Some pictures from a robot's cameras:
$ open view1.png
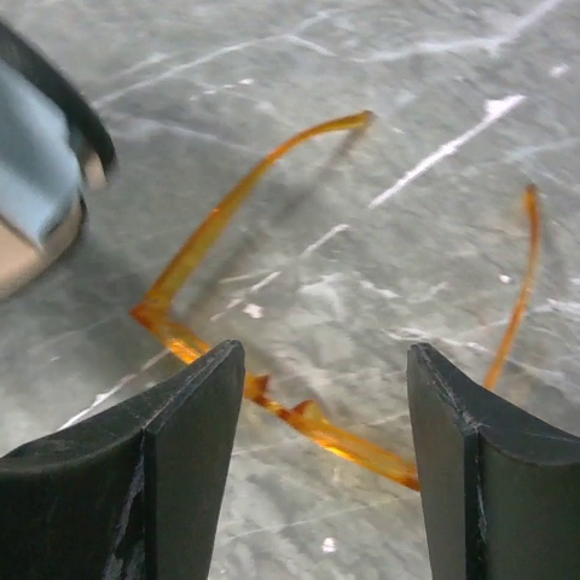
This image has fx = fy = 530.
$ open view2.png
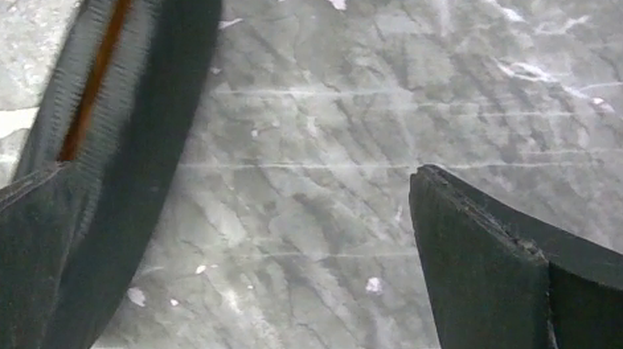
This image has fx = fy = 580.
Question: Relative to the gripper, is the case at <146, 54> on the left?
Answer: yes

